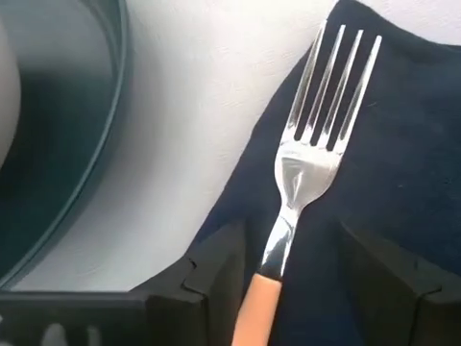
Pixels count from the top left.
In tool terms, how much left/right and up/down until the tool tip points at the napkin at (451, 173)? [m] Number only. Count right and up as positive.
[0.054, 0.019]
What two moves in the plane perpendicular to the gripper's axis would put the TCP in line with the fork at (303, 173)? [m] Number only. Count right and up as positive.
[0.004, 0.017]
How much more forward travel do the fingers need to be level with the fork at (303, 173)? [m] Number only.
0.009
